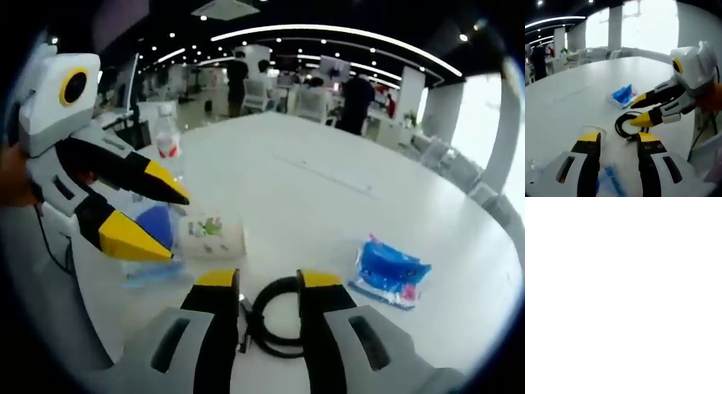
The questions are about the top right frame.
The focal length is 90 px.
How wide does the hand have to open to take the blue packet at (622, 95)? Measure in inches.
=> Looks like 3.4 in.
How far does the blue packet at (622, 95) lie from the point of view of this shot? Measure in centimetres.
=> The camera is 38.4 cm from the blue packet at (622, 95).
